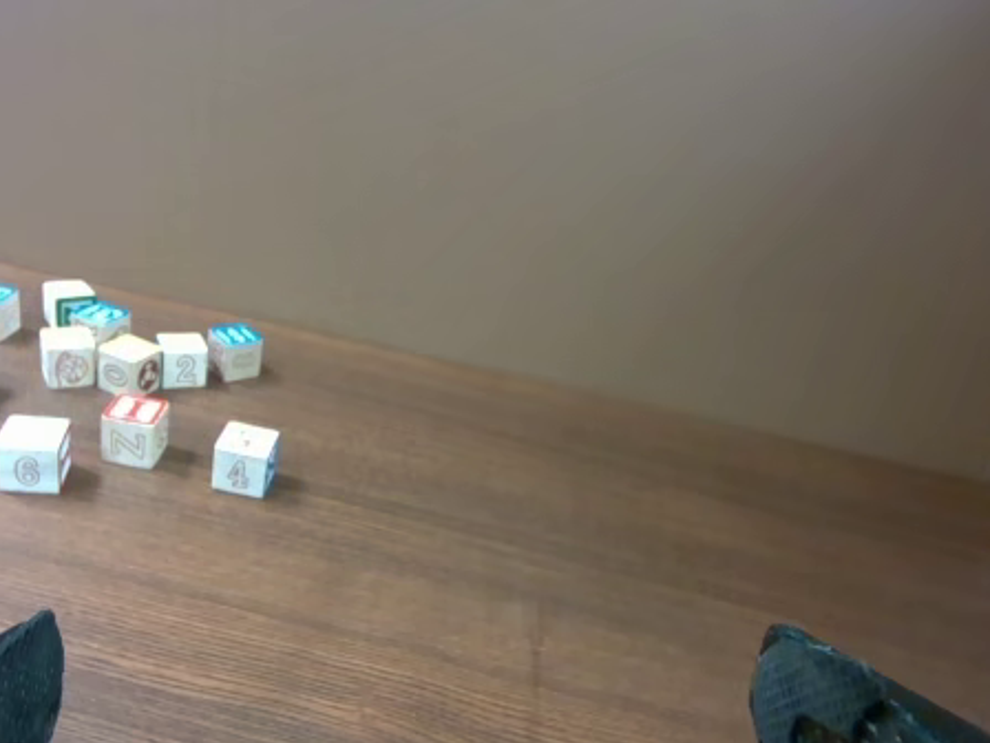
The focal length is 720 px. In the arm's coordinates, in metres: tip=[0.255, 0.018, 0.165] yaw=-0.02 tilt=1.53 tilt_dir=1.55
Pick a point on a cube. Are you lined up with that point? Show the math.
Cube: at (29, 443)
Spot straight below the gripper: below the image
Gap right in the image ≈ -0.168 m
Gap up in the image ≈ 0.242 m
Image right, in the arm's axes = (cos(yaw), sin(yaw)) = (cos(-0.02), sin(-0.02)) = (1.000, -0.020)
Image up, in the arm's axes = (-sin(yaw), cos(yaw)) = (0.020, 1.000)
Move = gap right × image right + gap up × image up = -0.168 × (1.000, -0.020) + 0.242 × (0.020, 1.000) = (-0.163, 0.245) m
Goal = tip + move = (0.255, 0.018) + (-0.163, 0.245) = (0.092, 0.263) m
Distance to move = √((-0.163)² + 0.245²) = 0.294 m
Lined up (within 0.02 m)? 0.294 ≥ 0.02, so no
